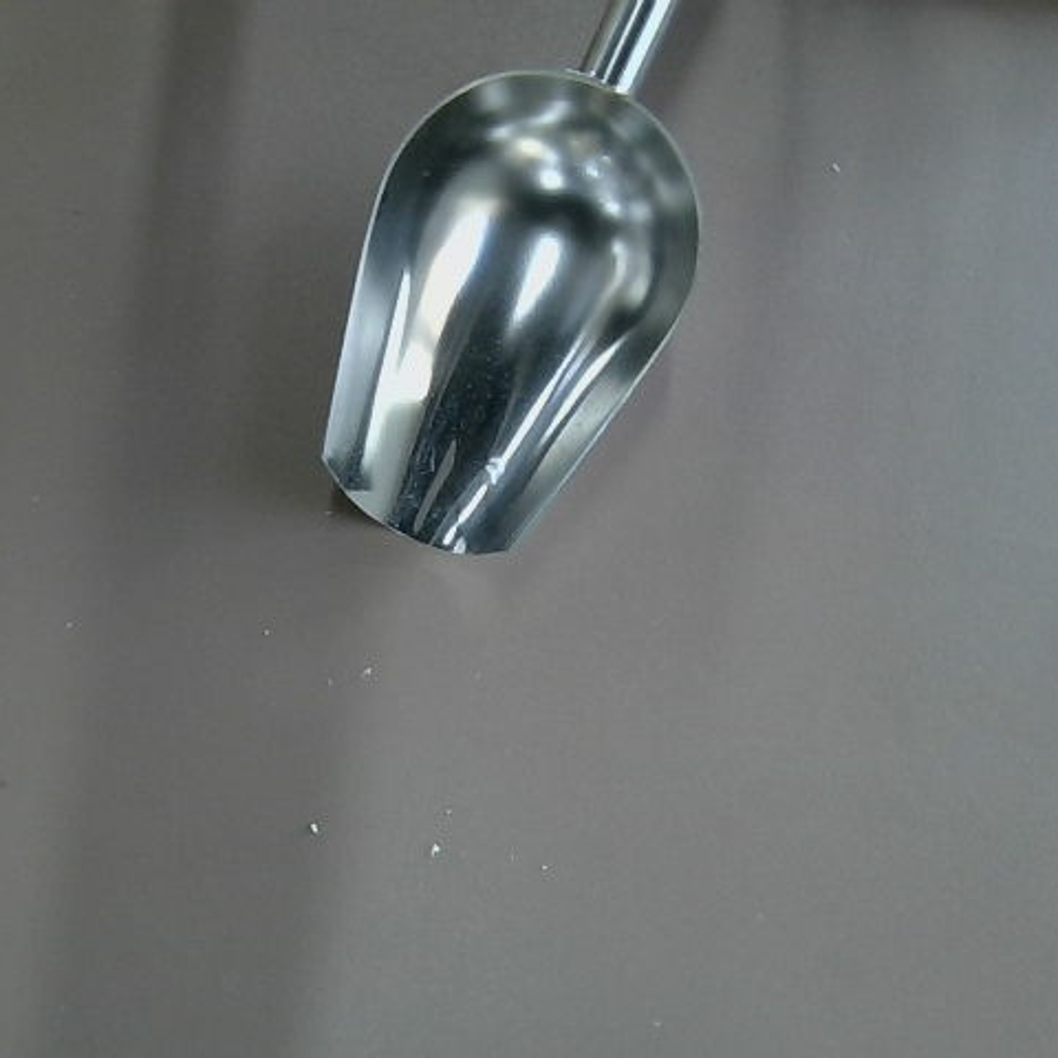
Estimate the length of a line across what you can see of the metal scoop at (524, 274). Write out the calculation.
Actual size: about 15.4 cm
Endpoints: (445, 546), (591, 45)
Size in pixels = sqrt((591 - 445)^2 + (546 - 45)^2) = 522 px
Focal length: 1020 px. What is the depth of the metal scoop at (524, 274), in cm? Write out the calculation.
Distance = focal length * actual size / size in pixels = 1020 * 15.4 / 522 = 30.1 cm
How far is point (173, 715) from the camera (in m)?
0.34
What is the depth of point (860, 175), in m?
0.33
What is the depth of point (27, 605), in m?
0.34
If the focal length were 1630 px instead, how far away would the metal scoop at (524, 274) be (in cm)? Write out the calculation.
Distance = focal length * actual size / size in pixels = 1630 * 15.4 / 522 = 48.1 cm
